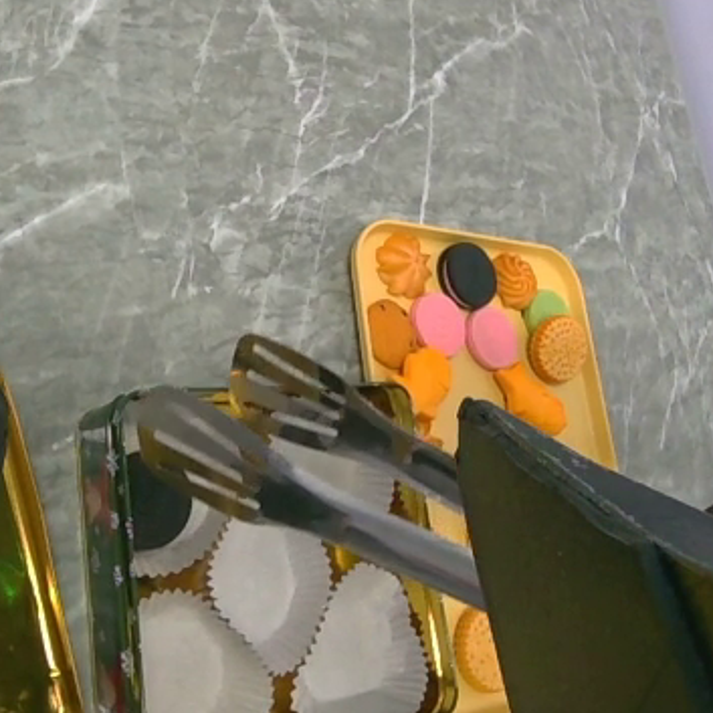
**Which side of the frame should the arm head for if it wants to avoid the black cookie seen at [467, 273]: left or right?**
Left.

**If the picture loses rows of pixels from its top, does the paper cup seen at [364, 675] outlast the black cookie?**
Yes.

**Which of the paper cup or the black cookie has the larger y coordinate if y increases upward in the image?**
The black cookie.

